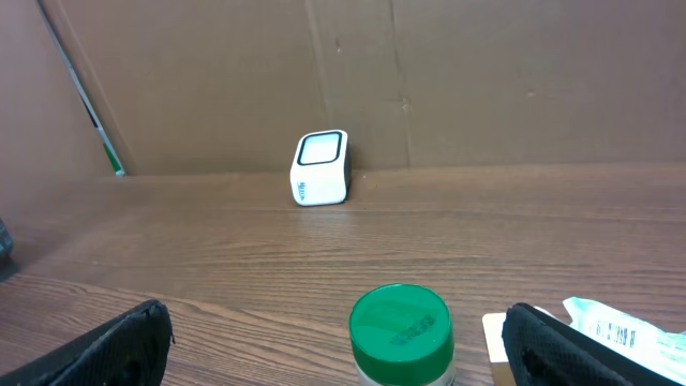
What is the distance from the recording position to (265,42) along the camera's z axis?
63.8cm

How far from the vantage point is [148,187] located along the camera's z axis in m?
0.827

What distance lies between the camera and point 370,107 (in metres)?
0.615

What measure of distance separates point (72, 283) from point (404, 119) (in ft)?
1.869

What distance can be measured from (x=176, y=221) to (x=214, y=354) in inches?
13.78

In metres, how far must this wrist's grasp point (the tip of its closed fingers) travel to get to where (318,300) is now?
0.288

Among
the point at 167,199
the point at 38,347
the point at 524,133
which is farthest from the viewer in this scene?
the point at 167,199

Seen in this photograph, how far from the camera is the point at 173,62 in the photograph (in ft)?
2.468

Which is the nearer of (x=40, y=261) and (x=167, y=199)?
(x=40, y=261)

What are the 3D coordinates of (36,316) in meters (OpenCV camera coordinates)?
(-0.386, 0.160, 0.439)

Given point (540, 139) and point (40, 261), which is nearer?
point (540, 139)

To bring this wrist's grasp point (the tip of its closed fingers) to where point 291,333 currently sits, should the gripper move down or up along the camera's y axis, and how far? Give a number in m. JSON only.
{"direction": "down", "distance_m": 0.103}

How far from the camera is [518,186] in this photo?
0.503m

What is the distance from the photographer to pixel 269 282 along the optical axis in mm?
412

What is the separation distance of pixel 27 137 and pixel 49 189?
138mm

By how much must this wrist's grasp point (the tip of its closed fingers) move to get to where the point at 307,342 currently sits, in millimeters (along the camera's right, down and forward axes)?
(-30, 106, 228)

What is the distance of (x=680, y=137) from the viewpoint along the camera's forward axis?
0.472 m

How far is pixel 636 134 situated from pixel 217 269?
0.611 m

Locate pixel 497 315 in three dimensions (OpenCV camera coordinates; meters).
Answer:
(0.136, 0.107, 0.297)

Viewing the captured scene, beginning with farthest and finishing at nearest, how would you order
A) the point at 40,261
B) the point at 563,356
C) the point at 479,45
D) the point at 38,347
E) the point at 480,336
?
1. the point at 40,261
2. the point at 479,45
3. the point at 38,347
4. the point at 480,336
5. the point at 563,356

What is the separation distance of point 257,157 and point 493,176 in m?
0.486

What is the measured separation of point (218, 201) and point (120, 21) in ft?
1.566

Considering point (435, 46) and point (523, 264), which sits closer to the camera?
point (523, 264)

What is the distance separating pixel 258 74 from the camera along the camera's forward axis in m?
0.675

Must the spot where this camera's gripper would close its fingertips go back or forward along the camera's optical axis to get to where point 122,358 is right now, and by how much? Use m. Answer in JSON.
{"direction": "back", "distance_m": 0.020}

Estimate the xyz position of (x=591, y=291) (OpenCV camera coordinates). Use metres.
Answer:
(0.229, 0.091, 0.313)

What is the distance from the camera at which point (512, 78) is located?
0.511 m
